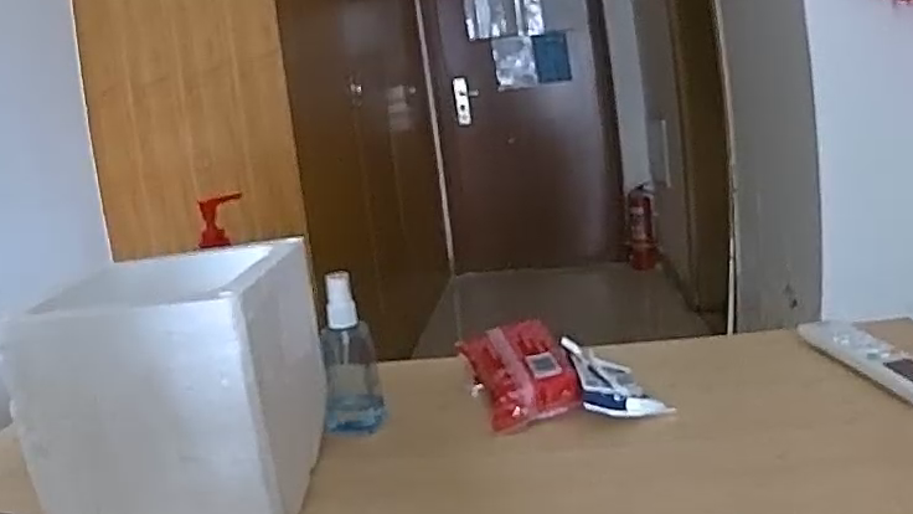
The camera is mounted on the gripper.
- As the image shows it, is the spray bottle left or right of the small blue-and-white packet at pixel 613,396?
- Left
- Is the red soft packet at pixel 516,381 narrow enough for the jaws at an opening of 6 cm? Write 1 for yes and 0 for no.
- 0
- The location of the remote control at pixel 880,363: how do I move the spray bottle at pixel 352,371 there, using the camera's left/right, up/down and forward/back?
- 42.2 cm to the right / 0.6 cm up / 9.2 cm back
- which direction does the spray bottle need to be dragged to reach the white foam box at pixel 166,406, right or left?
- Left
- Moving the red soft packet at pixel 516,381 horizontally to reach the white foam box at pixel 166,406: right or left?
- Left
